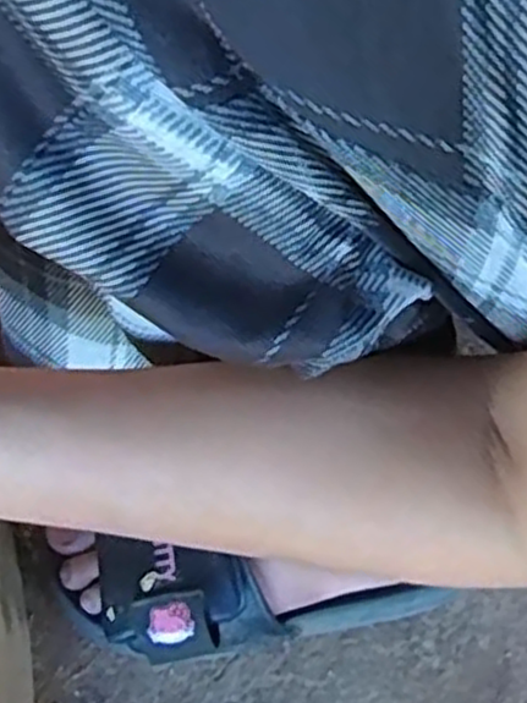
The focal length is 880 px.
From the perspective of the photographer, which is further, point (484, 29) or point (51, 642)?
point (51, 642)

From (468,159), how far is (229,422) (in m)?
0.10

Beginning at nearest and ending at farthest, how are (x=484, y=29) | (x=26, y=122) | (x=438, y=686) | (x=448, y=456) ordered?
(x=484, y=29)
(x=26, y=122)
(x=448, y=456)
(x=438, y=686)

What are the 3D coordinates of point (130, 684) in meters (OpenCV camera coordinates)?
(-0.080, 0.200, 0.516)

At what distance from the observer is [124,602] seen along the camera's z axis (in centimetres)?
44.7

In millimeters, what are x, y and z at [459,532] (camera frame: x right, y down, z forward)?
(55, 51, 245)

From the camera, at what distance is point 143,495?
259 millimetres

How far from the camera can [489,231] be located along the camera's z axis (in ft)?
0.71

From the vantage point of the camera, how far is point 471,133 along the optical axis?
19.4 cm

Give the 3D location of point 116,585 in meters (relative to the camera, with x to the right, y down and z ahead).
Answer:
(-0.077, 0.122, 0.453)

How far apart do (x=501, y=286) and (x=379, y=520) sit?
0.243 ft

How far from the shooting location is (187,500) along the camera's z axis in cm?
25.8

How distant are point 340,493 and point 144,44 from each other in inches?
5.26

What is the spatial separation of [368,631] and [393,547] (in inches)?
12.04

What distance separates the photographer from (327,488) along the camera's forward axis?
255 millimetres

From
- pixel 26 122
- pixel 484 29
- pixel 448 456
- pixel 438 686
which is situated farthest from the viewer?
pixel 438 686

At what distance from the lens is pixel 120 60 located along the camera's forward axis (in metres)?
0.19

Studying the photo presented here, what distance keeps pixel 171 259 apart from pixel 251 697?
369 mm

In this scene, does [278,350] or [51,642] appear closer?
[278,350]

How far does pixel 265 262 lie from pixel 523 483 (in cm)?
9.3

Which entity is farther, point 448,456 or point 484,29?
point 448,456

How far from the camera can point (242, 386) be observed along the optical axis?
0.880 feet

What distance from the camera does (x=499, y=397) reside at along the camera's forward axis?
25.9 centimetres
